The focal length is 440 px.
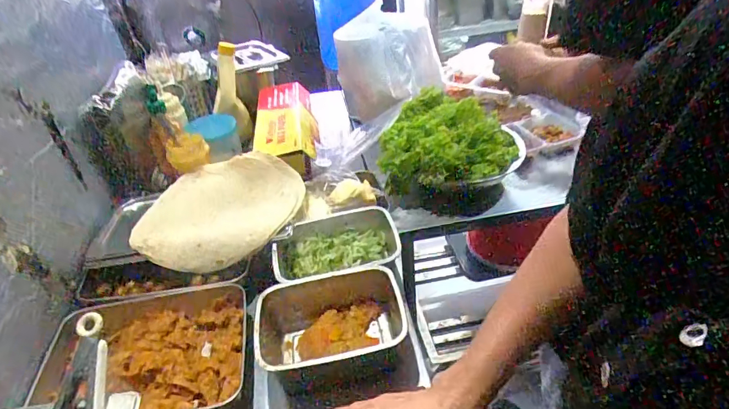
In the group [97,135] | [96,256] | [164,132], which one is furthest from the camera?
[164,132]

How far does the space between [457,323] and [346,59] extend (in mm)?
854

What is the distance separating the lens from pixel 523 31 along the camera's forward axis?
1133 millimetres

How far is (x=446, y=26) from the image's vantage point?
206.3 cm

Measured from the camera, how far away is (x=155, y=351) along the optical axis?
593mm

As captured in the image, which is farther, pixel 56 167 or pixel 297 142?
pixel 297 142

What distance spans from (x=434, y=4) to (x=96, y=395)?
1.818 m

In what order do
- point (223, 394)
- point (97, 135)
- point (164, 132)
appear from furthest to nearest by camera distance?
1. point (164, 132)
2. point (97, 135)
3. point (223, 394)

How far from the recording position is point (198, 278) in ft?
2.216

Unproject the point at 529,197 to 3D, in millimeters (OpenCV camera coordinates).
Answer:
(311, -13, 827)

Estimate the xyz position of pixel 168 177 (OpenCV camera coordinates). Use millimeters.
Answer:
(-390, -54, 875)

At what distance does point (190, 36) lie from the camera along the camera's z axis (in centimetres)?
243.6

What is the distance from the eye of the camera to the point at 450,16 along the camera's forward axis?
2048 mm

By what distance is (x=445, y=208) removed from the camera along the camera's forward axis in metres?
0.802

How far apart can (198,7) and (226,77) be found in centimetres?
159.6

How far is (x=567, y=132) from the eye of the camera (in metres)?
0.974

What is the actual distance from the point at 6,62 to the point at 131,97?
0.721ft

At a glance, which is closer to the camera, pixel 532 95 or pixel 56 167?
pixel 56 167

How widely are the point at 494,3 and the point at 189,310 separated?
2.349 m

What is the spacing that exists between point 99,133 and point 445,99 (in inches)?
25.50

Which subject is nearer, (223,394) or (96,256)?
(223,394)

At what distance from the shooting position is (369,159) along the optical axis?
0.904 meters

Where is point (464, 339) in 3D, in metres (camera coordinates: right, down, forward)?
(0.301, 0.404, 1.317)
